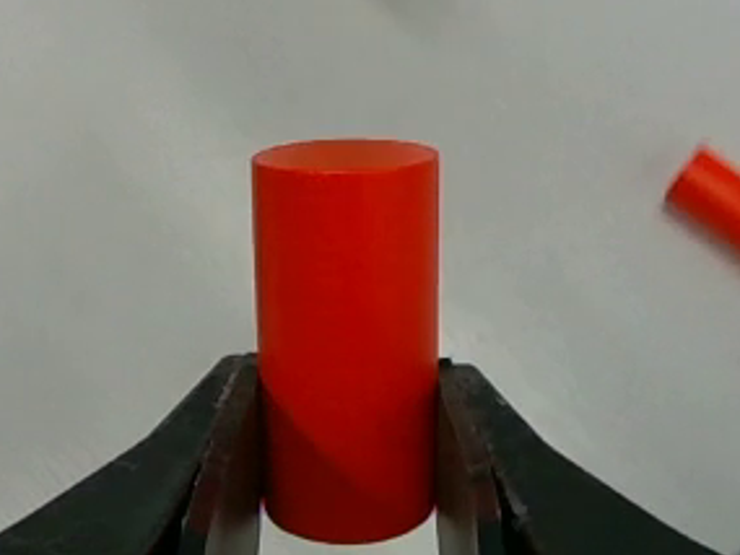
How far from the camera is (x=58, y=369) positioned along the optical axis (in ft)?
1.26

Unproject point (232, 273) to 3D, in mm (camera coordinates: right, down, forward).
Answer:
(-53, -2, 391)

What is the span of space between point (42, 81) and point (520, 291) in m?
0.22

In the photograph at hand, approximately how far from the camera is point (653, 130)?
0.40 meters

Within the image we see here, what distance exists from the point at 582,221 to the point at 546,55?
72mm

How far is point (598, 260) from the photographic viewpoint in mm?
384

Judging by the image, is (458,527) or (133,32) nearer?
(458,527)

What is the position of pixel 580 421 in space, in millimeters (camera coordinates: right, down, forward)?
(74, 51, 366)

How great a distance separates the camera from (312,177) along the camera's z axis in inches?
4.67

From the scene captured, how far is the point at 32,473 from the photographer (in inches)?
14.65

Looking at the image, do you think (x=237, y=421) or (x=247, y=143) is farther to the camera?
(x=247, y=143)

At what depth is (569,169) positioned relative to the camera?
0.40 metres

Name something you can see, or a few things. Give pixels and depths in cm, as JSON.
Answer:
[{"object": "red cylinder", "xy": [346, 322], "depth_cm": 12.3}]

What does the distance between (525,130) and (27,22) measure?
21.7 cm

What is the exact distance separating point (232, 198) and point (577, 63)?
0.15 m

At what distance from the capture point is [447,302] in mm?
382

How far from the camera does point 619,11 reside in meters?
0.42

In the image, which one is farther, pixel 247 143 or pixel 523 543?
pixel 247 143
